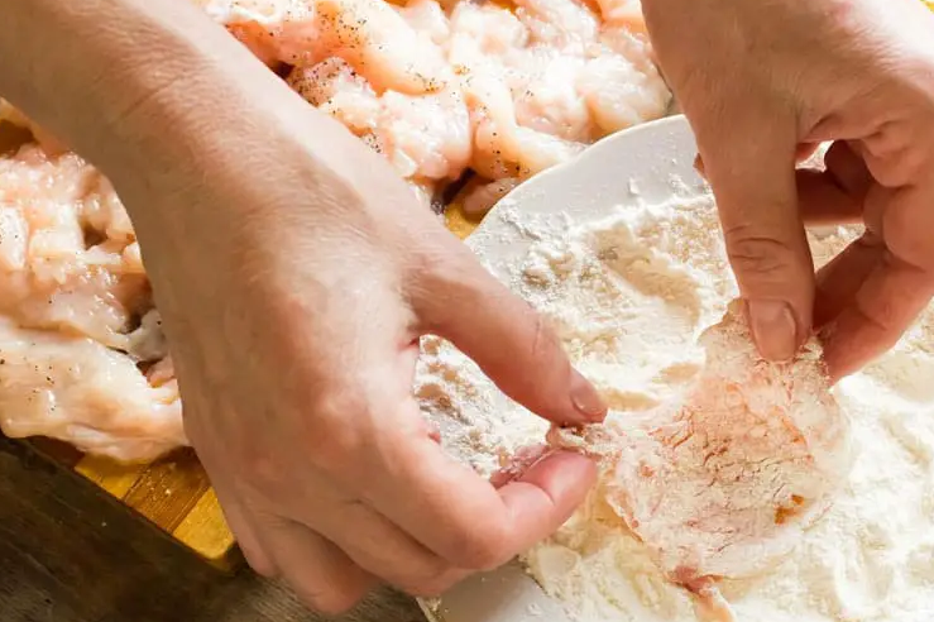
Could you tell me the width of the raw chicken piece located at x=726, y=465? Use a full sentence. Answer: From the image, the width of the raw chicken piece located at x=726, y=465 is estimated at 6.0 centimetres.
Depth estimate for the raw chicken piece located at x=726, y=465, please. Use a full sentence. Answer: The picture puts the raw chicken piece located at x=726, y=465 at a depth of 45.9 centimetres.
